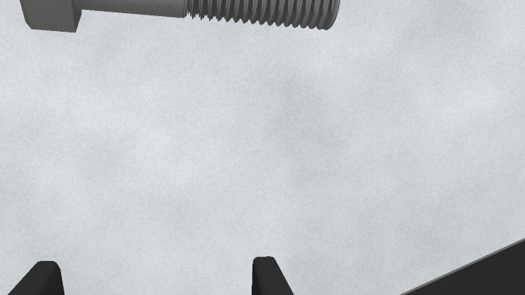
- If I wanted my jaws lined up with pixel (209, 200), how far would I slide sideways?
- right 1.2 centimetres
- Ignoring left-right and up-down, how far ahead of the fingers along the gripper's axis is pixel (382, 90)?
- 8.1 centimetres
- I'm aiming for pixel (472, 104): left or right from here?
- right
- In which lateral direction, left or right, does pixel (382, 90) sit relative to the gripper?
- right
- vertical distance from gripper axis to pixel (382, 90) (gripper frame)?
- up 1.6 centimetres
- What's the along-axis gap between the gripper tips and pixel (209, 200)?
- 6.3 centimetres
